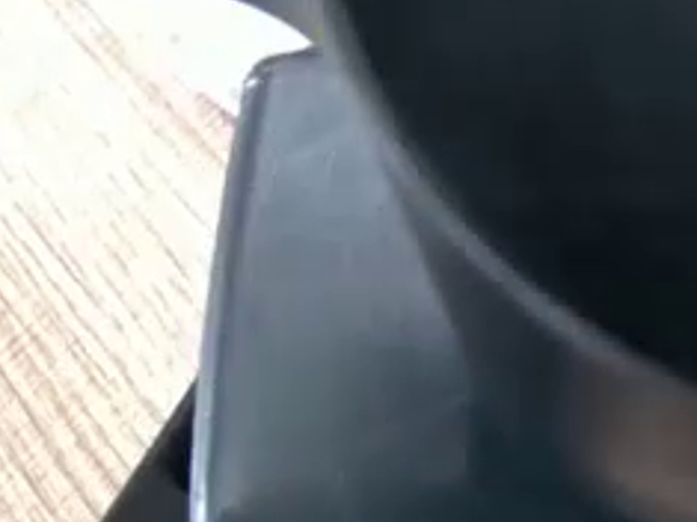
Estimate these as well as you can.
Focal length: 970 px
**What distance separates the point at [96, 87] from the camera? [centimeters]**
20.9 centimetres

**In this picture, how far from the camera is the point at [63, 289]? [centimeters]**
19.7 centimetres

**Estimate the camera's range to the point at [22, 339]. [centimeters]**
19.7 centimetres

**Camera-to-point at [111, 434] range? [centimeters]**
18.3 centimetres

